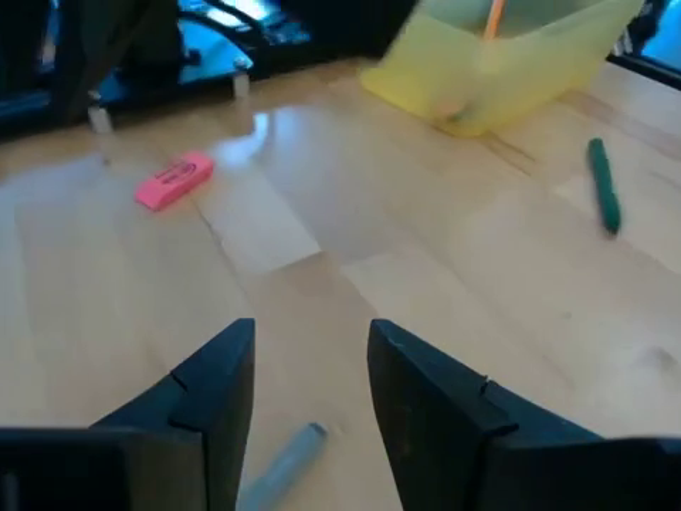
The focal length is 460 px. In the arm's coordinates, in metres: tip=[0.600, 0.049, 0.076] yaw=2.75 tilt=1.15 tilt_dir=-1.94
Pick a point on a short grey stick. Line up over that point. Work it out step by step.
Short grey stick: at (284, 462)
Where the gripper would land: (313, 466)
Offset right in the image ~ -0.011 m
Offset up in the image ~ 0.000 m
Image right, in the arm's axes = (cos(yaw), sin(yaw)) = (cos(2.75), sin(2.75)) = (-0.924, 0.382)
Image up, in the arm's axes = (-sin(yaw), cos(yaw)) = (-0.382, -0.924)
Move = offset right * image right + offset up * image up = -0.011 * (-0.924, 0.382) + 0.000 * (-0.382, -0.924) = (0.010, -0.004) m
Target = tip + move = (0.600, 0.049) + (0.010, -0.004) = (0.610, 0.045) m
Distance to move = sqrt(0.010**2 + (-0.004)**2) = 0.011 m
Lined up to begin with (within 0.02 m)? 0.011 < 0.02, so yes
